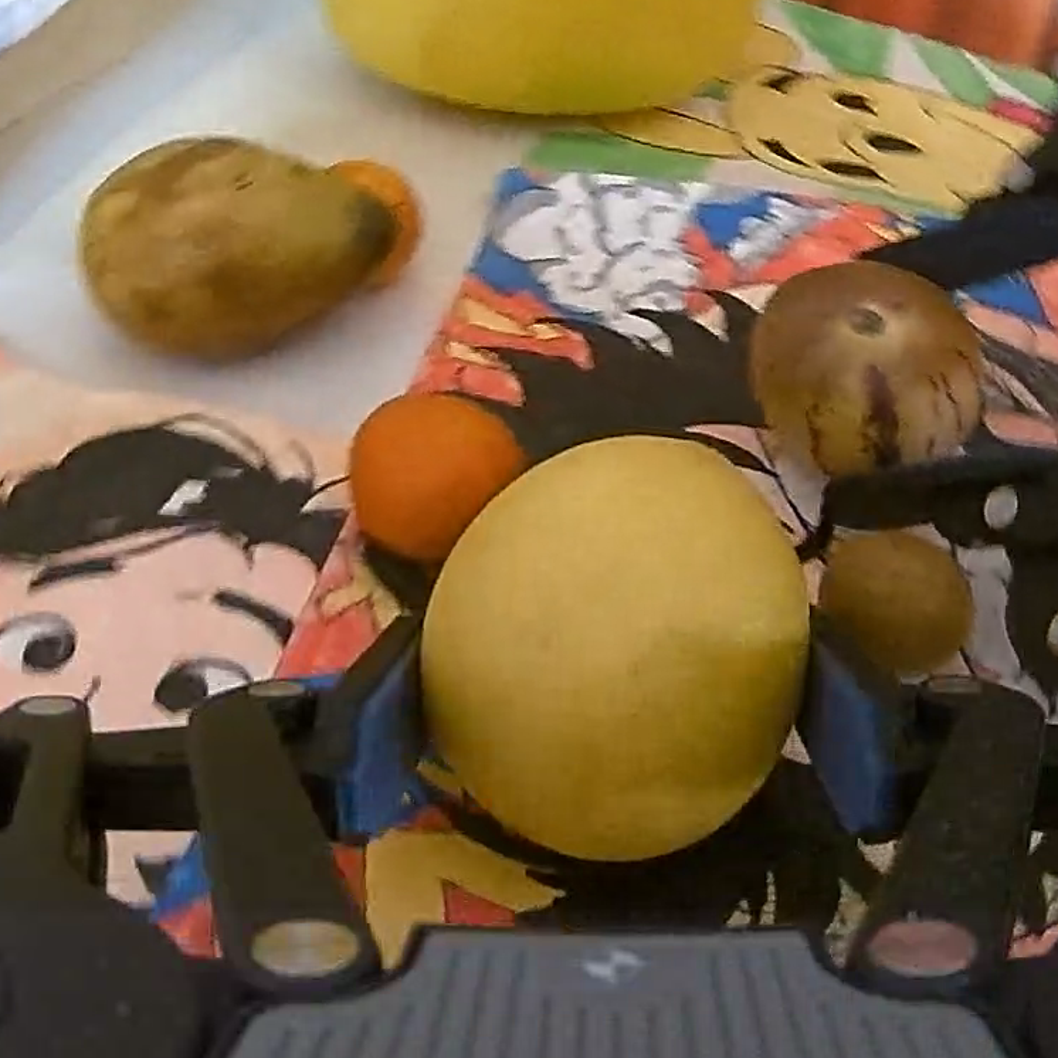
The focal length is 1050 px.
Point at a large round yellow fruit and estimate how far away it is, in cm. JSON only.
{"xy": [617, 621], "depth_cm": 11.9}
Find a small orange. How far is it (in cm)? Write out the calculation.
Pixel: (429, 463)
Edge pixels: (364, 534), (480, 404)
Apparent size = sqrt((480 - 364)^2 + (534 - 404)^2) = 174 px
Actual size ≈ 3.2 cm
Distance = focal length * actual size / apparent size = 1050 * 3.2 / 174 = 19.3 cm
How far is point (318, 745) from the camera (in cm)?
10.1
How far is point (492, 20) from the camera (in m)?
0.328
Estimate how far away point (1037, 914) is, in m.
0.145
